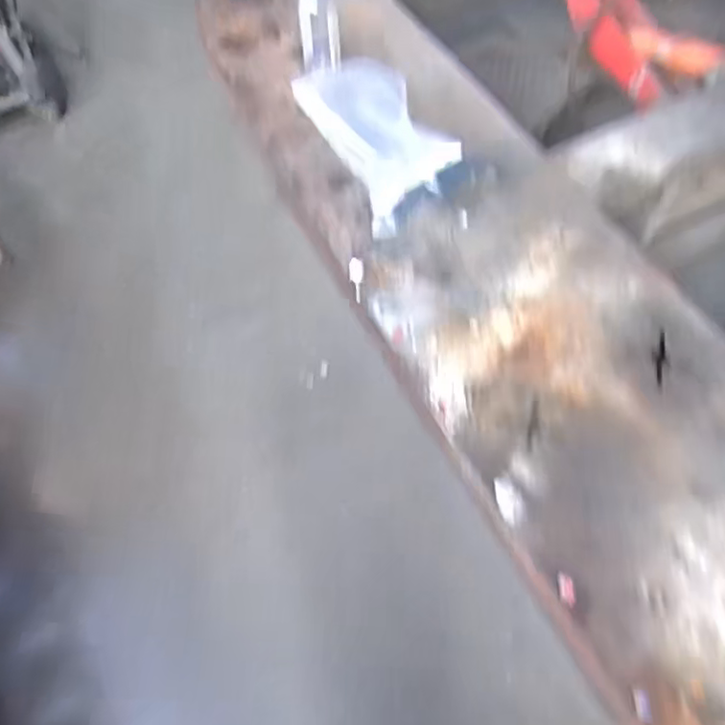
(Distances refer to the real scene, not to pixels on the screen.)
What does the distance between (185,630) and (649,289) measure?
125.4 centimetres

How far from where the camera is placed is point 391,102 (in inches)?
52.30

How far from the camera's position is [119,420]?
166.6 centimetres

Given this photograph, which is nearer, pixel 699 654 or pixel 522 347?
pixel 699 654

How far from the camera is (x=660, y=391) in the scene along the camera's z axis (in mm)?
1006

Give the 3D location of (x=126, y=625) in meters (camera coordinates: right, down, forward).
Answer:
(-0.571, 0.636, 1.513)

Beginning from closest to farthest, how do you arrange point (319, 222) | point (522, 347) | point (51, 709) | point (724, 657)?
point (724, 657) < point (522, 347) < point (319, 222) < point (51, 709)

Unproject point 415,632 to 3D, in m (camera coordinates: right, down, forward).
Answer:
(0.119, 0.603, 1.400)

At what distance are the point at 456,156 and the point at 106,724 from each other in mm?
1471

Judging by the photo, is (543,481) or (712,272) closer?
(543,481)

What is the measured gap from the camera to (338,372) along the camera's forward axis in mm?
1708

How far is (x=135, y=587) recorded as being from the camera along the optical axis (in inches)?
60.35

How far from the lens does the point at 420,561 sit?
1437mm

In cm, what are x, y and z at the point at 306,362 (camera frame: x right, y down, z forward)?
(-15.3, -0.1, 171.1)

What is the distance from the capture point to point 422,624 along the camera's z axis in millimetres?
1403

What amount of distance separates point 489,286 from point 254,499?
2.473 feet

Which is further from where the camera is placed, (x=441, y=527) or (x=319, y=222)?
(x=441, y=527)

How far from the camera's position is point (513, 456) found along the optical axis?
978 millimetres

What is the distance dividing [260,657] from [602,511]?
2.867ft

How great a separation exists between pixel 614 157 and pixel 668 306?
15.65 inches

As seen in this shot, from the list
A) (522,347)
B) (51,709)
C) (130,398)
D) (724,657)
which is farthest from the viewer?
(130,398)

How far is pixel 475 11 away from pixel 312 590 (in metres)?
2.127

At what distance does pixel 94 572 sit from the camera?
5.132ft
